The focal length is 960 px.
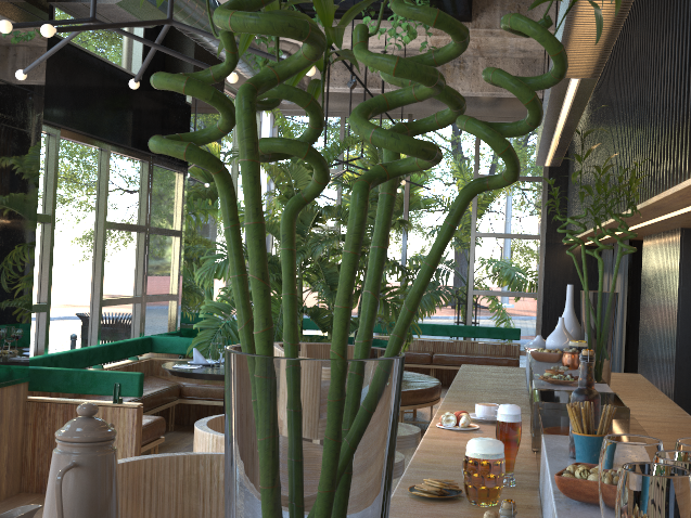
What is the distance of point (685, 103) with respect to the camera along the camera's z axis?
13.3 feet

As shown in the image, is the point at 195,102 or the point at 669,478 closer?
the point at 669,478

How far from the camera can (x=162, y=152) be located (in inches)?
44.1

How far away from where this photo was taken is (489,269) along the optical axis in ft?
44.0

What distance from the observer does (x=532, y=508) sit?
248 cm

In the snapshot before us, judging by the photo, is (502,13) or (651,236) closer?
(651,236)

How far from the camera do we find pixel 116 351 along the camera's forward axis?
8834 mm

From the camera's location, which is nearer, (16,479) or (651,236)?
(16,479)

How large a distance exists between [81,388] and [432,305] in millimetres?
7439

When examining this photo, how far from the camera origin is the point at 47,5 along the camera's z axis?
678 centimetres

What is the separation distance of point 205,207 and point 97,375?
384cm

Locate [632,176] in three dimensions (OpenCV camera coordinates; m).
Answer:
(1.46, -0.42, 4.78)

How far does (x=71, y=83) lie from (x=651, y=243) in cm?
506

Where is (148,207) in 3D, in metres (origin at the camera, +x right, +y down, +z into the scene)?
(-1.95, -0.51, 9.78)

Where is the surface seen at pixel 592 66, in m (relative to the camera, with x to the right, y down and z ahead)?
(0.77, -0.60, 2.95)

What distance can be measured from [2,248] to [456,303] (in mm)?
8056

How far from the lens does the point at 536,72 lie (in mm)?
12460

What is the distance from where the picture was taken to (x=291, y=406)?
3.28 feet

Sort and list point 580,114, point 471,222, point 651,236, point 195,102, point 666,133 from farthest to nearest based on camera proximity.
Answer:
point 471,222 > point 195,102 > point 651,236 > point 666,133 > point 580,114

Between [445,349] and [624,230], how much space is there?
859 cm

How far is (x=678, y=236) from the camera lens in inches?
274

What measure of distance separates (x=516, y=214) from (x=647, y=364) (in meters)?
5.29

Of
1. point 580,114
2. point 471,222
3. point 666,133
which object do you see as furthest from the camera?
point 471,222
